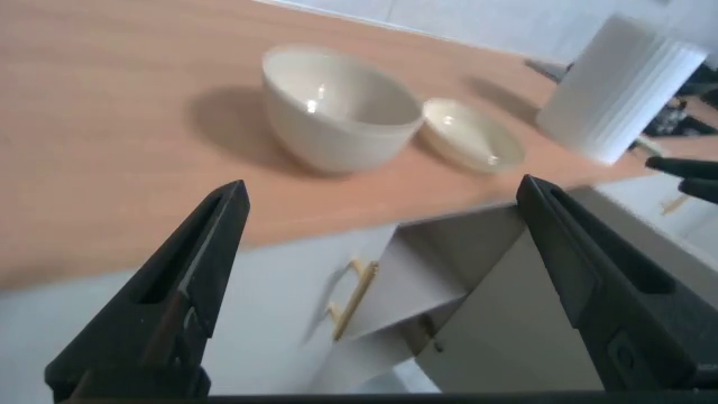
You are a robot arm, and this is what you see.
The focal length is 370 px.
* **farther target (the white ribbed holder near column 632, row 69, the bowl near column 342, row 110):** the white ribbed holder
* **width of the bowl near column 342, row 110:** 11.6 cm
* **depth of the gold handle near column 340, row 315:** 43.9 cm
